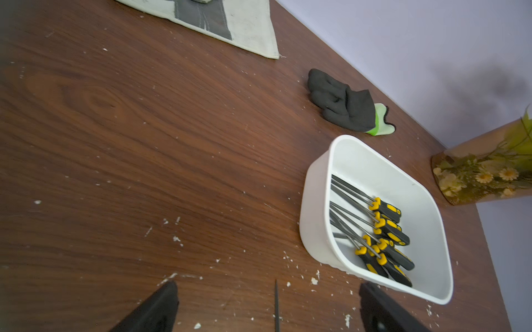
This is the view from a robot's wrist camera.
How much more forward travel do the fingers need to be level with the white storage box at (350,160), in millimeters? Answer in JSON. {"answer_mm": 206}
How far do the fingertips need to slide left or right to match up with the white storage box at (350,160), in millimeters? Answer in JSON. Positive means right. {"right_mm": 129}
